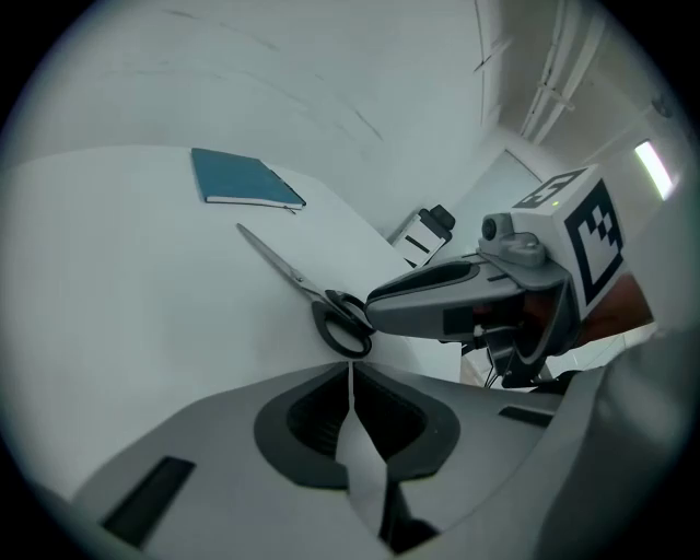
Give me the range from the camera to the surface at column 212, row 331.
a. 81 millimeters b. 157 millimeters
a
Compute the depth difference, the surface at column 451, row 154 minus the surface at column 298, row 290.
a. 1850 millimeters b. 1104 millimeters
b
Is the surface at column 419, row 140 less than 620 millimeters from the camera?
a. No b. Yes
a
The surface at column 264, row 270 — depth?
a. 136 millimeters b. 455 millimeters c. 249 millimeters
a
